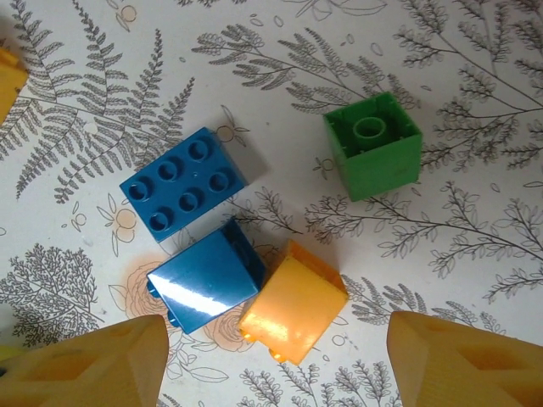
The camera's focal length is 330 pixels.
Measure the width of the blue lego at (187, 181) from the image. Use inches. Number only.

1.2

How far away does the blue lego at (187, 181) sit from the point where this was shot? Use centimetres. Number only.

14.4

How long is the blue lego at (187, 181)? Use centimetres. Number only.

4.8

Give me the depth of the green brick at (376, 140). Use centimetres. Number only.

13.6

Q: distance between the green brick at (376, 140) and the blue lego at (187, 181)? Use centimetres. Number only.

8.2

